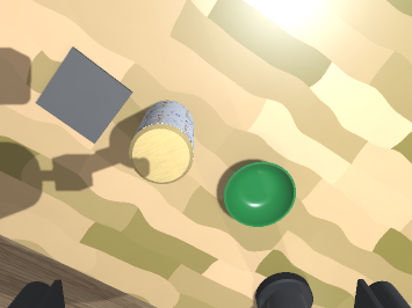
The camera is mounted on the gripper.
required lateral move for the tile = left
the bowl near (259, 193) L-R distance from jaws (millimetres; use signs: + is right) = 70
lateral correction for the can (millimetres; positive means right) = -46
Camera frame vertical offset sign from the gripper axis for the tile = up
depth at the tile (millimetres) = 469
